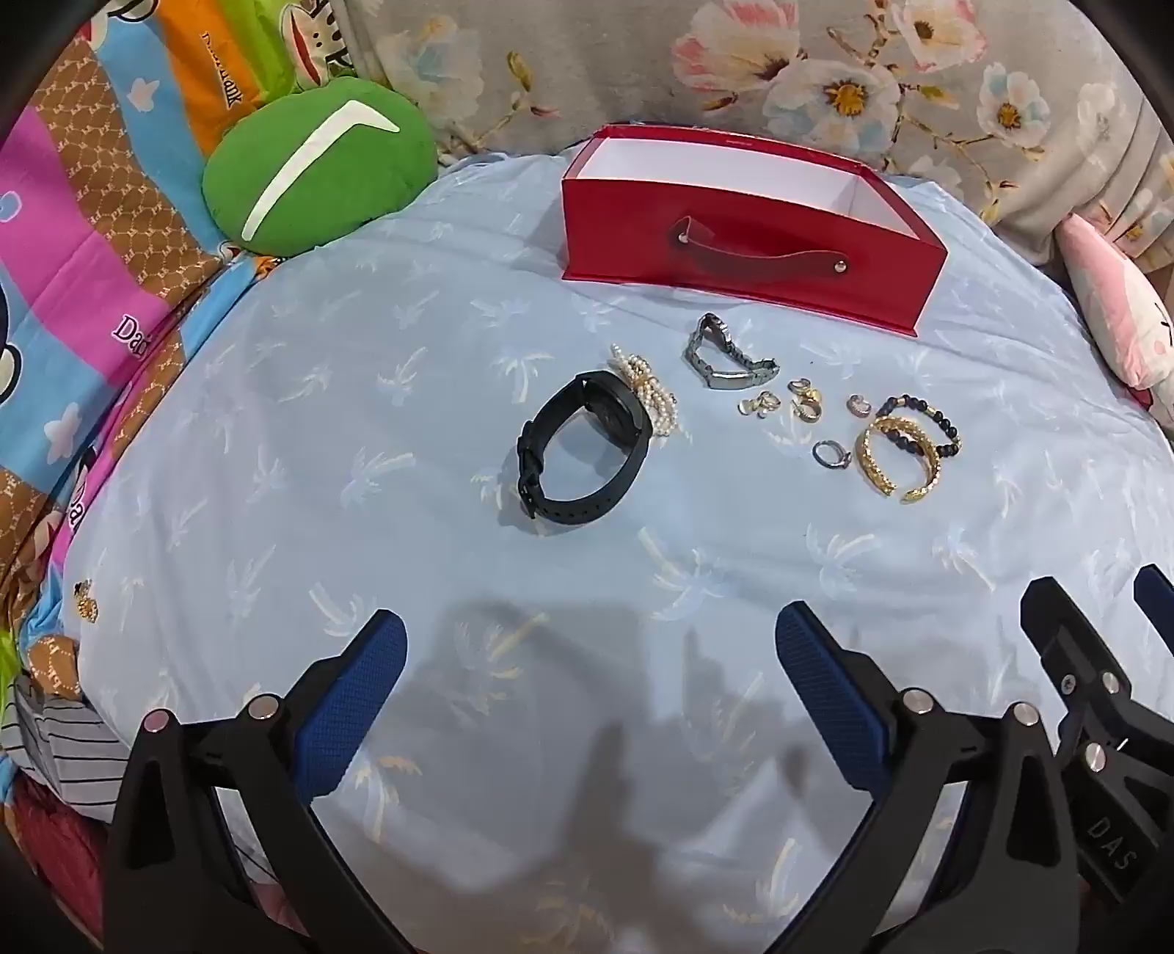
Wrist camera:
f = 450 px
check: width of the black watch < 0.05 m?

no

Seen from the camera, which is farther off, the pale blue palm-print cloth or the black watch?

the black watch

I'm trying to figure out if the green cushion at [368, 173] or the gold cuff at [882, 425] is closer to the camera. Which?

the gold cuff

